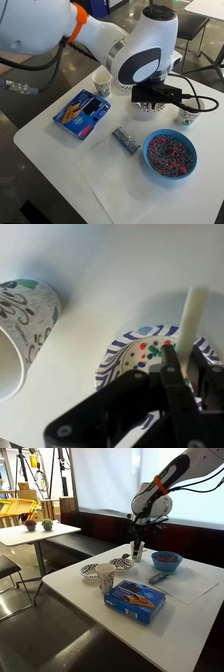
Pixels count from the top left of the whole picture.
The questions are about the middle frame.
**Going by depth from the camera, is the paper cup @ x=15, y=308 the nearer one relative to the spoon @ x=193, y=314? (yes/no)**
No

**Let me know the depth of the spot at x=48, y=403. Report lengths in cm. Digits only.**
34.5

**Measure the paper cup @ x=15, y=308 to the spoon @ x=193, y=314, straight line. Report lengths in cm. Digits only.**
13.1

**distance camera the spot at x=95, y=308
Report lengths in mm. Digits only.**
265

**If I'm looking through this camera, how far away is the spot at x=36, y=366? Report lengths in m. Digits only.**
0.317

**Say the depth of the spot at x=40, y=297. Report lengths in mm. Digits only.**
225

